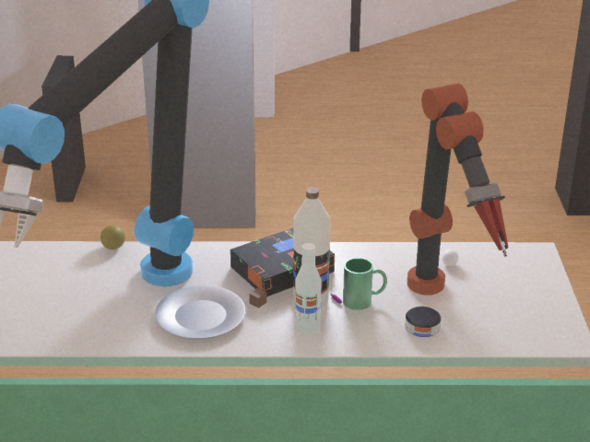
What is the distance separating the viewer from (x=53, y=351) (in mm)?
2473

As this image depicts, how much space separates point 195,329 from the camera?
2.54 metres

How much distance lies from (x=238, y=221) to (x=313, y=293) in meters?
1.73

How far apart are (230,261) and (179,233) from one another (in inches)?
7.29

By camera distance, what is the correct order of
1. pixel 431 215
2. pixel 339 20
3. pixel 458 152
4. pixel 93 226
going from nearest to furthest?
pixel 458 152, pixel 431 215, pixel 93 226, pixel 339 20

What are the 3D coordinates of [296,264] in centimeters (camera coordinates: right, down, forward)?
(0.3, 10.6, 257.6)

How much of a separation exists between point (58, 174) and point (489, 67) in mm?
2443

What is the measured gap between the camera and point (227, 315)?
8.491ft

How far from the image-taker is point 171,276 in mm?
2685

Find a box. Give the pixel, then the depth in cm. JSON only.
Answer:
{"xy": [268, 262], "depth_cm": 269.5}

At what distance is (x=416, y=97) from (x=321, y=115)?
52.2 centimetres

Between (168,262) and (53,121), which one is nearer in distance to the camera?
(53,121)

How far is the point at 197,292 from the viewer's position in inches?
104.72

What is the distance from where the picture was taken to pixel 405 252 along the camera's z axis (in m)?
2.84

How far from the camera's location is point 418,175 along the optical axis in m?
4.58

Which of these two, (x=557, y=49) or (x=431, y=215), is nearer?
(x=431, y=215)

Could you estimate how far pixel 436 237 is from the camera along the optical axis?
260.8 cm

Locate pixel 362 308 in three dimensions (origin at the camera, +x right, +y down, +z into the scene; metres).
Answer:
(0.166, 0.214, 2.617)
